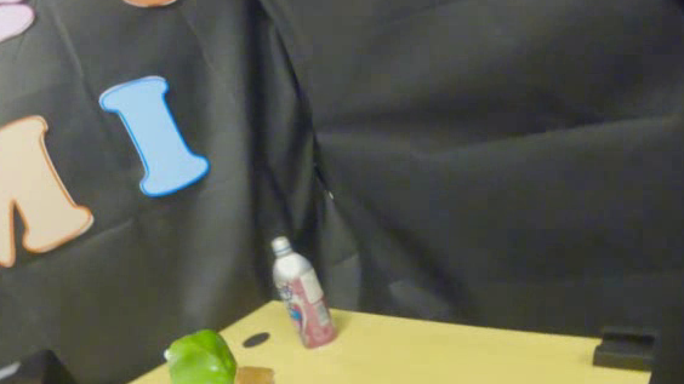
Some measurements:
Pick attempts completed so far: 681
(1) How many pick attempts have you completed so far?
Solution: 681 attempts
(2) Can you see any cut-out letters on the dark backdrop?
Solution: Yes, there are some.
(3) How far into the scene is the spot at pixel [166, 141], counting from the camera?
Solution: About 846 mm.
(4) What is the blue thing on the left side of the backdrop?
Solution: A letter I
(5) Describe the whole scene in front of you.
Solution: You are looking at the corner of a yellow tabletop with a black sheet hanging behind it. A pink and white bottle stands near the back, with a shiny green object closer to you and a black object at the right. Colourful letters are fixed to the sheet on the left.
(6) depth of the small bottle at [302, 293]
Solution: About 568 mm.
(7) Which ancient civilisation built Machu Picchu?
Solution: The Inca
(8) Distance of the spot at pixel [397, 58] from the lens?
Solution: About 899 mm.
